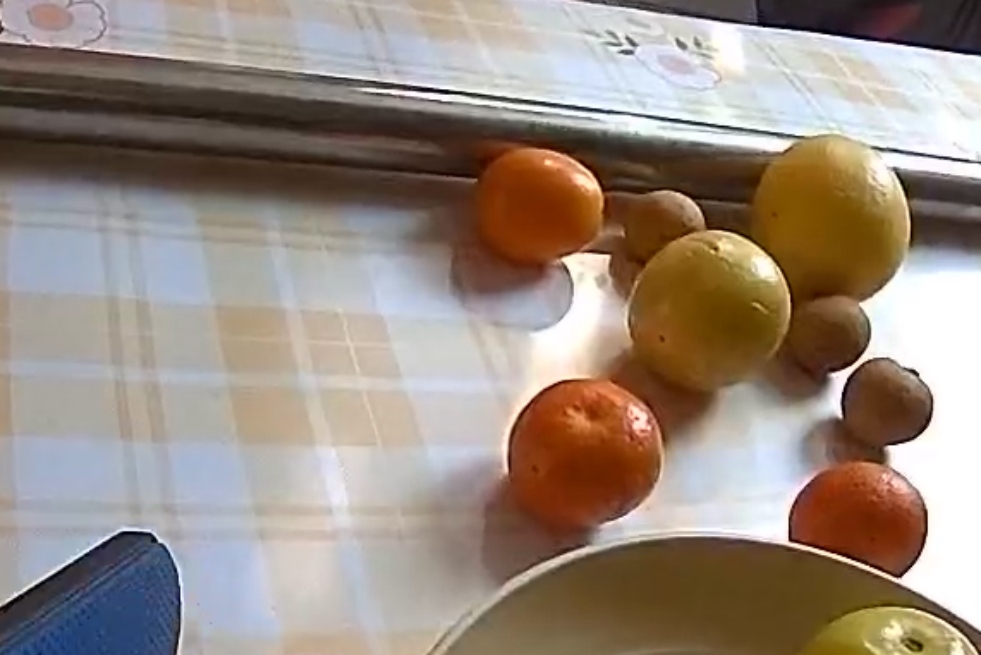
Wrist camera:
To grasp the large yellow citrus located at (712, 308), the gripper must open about 4.7 centimetres.
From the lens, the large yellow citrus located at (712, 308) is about 35.9 centimetres away.
